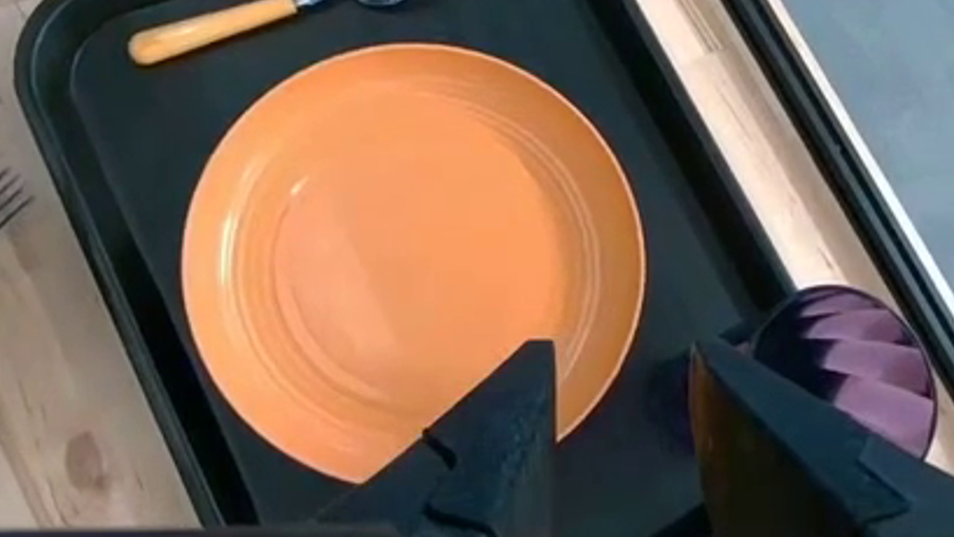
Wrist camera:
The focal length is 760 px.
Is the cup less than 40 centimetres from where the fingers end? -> Yes
